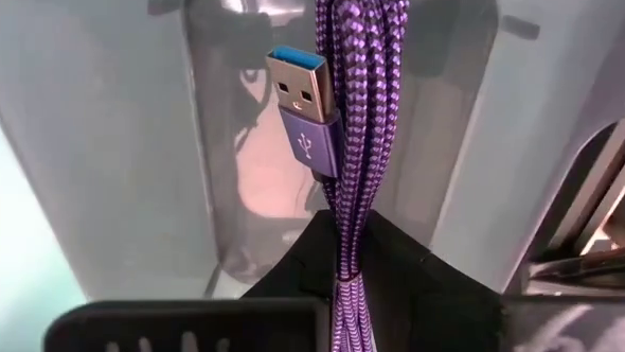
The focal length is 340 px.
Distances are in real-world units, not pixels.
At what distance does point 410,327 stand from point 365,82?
0.05 meters

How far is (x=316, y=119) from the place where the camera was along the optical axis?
0.09m

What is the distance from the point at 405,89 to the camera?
0.14 metres

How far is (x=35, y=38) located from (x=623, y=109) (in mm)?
238

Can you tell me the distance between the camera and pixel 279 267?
6.9 centimetres

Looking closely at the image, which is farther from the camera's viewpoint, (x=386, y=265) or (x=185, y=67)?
(x=185, y=67)

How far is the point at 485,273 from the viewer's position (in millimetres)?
197

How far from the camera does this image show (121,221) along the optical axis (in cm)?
18.5

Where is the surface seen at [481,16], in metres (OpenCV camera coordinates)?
(0.065, -0.061, 0.127)

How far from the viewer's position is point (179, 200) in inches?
6.97

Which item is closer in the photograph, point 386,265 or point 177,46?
point 386,265

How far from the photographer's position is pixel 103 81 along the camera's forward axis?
14.4 centimetres

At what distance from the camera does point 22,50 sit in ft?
0.46

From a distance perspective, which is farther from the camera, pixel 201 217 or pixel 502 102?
pixel 201 217

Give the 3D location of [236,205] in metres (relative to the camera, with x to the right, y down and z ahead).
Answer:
(-0.039, 0.015, 0.178)

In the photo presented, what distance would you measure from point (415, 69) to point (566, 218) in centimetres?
10.5

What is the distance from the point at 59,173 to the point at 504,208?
22.5 centimetres
